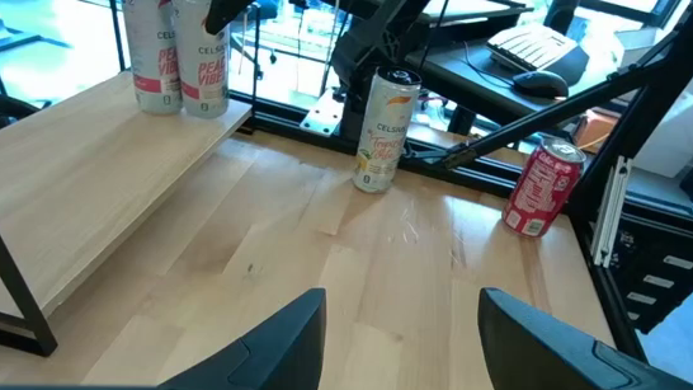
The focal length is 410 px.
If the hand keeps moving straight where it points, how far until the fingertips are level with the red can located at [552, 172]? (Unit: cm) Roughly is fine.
39 centimeters more.
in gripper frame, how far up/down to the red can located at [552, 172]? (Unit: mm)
It's 42 millimeters down in the gripper's frame.
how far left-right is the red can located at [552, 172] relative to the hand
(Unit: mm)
Roughly 214 millimeters right.
